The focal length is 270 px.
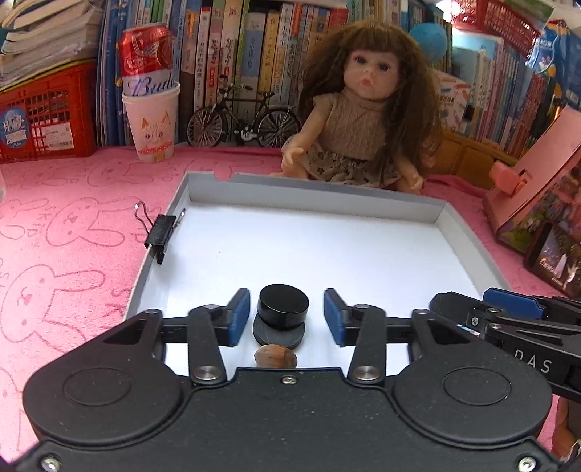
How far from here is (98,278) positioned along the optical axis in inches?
6.85

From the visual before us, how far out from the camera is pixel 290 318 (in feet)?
0.532

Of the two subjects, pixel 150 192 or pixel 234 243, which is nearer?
pixel 234 243

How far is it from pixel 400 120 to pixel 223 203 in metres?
0.230

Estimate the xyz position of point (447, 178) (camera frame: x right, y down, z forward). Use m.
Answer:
(0.293, -0.092, 0.432)

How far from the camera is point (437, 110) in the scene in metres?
0.285

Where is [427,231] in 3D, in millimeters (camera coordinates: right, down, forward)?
(166, 3, 295)

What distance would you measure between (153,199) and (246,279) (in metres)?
0.146

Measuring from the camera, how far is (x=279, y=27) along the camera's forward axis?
12.56 inches

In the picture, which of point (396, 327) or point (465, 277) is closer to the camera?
point (396, 327)

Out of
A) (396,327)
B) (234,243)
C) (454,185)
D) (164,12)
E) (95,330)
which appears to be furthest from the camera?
(454,185)

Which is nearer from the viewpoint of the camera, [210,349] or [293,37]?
[210,349]

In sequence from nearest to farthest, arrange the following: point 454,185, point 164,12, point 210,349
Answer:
1. point 210,349
2. point 164,12
3. point 454,185

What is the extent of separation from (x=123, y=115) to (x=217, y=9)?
209 millimetres

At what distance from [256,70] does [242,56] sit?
0.102 feet

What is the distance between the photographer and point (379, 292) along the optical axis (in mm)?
213

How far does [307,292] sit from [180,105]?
13.26 inches

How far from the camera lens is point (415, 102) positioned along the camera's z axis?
0.273 metres

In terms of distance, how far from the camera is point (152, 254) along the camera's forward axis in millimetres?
170

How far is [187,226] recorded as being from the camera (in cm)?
23.4

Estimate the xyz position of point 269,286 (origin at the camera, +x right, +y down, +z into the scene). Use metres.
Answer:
(-0.013, 0.039, 0.181)

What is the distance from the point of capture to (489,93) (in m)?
0.364

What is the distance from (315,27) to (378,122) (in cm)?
17.9
